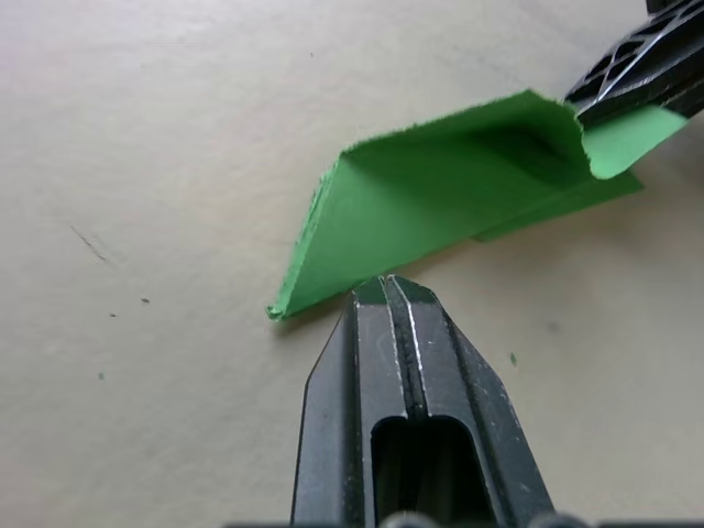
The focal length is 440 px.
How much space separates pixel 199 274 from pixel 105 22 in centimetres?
10.1

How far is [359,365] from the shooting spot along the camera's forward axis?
0.063 metres

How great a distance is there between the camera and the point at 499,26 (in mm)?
199

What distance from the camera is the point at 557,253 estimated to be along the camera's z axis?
0.133 m

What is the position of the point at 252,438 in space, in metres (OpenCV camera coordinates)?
(-0.021, 0.037, 0.091)

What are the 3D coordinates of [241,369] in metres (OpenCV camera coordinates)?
(-0.025, 0.024, 0.098)

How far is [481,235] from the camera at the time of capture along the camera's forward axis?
12.8 cm

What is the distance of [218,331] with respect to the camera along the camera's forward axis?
101 millimetres

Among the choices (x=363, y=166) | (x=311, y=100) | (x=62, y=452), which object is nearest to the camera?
(x=62, y=452)

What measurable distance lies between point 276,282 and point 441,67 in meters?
0.120

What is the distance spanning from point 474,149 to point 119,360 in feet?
0.372

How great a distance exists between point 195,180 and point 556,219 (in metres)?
0.112

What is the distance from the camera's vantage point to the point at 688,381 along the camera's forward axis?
0.119 metres

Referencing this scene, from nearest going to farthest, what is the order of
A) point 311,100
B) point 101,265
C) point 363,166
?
1. point 101,265
2. point 363,166
3. point 311,100

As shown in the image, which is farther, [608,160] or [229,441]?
[608,160]

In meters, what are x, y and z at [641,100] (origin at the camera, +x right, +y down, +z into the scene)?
(0.095, -0.053, 0.141)

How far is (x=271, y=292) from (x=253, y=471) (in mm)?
41

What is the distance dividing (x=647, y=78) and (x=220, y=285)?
0.146 m

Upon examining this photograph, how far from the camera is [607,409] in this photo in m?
0.109

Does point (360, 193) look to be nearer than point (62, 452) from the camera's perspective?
No

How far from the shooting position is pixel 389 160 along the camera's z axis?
0.418 ft

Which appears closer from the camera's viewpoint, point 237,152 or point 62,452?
point 62,452

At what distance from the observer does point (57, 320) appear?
9.4 centimetres
